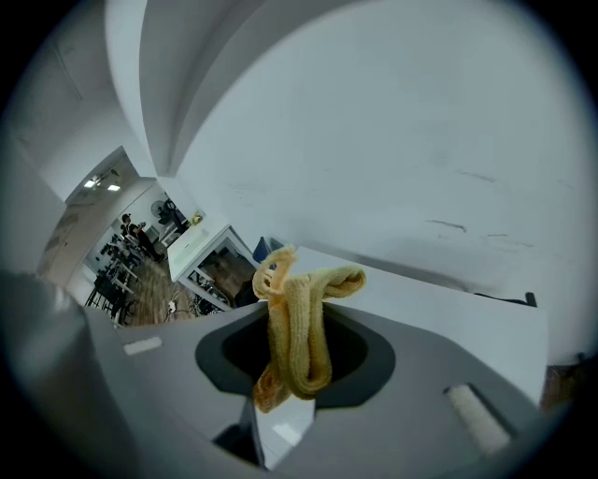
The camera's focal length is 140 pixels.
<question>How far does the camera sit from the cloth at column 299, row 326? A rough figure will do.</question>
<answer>Maybe 8 centimeters.</answer>
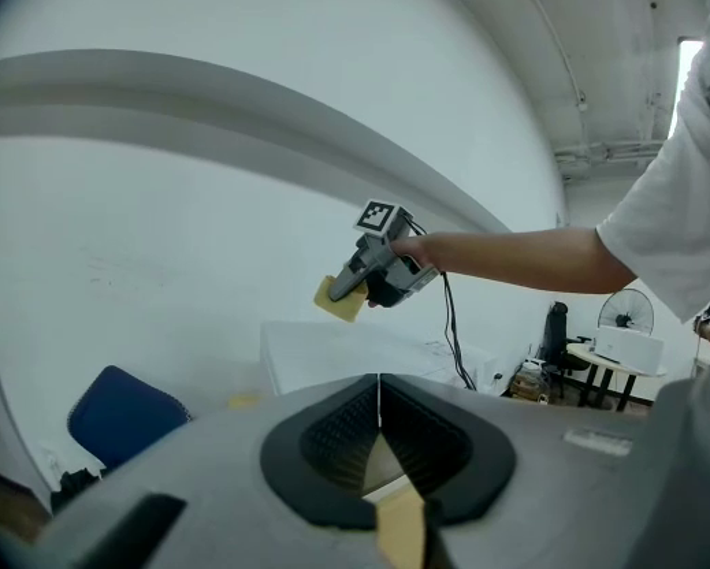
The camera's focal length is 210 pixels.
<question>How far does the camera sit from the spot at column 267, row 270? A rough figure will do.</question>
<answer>Maybe 53 centimeters.</answer>
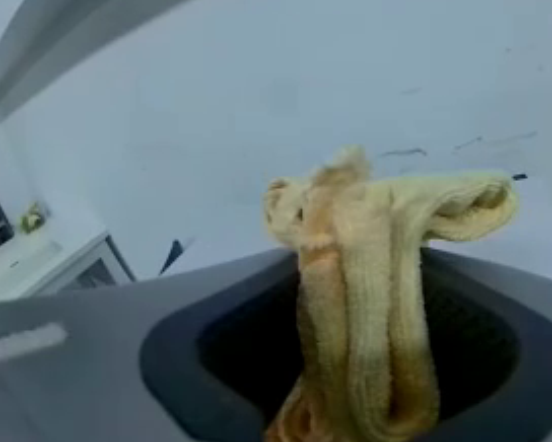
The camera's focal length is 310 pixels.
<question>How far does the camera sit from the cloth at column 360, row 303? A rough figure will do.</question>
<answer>Maybe 9 centimeters.</answer>
